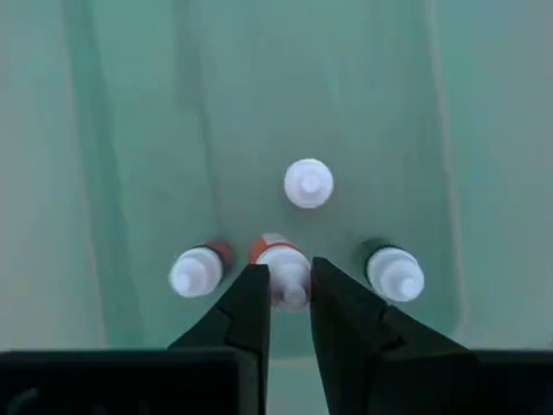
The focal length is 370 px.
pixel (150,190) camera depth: 169 mm
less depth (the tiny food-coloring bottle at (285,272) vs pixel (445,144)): the tiny food-coloring bottle at (285,272)
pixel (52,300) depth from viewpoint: 172 mm
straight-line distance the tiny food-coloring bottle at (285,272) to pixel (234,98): 95 mm
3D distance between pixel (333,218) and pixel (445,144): 55 mm
